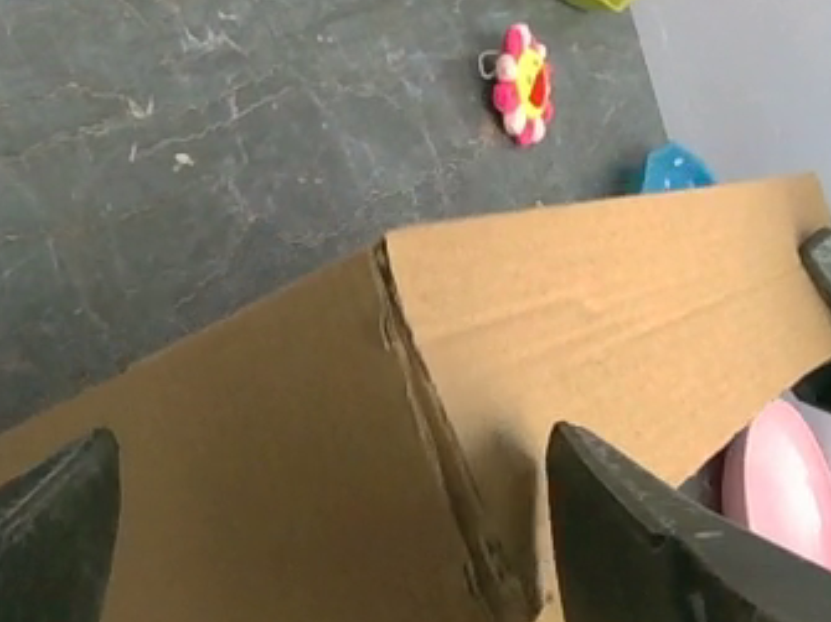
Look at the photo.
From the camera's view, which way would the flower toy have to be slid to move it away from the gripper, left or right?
Right
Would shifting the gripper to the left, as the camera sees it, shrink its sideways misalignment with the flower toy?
No
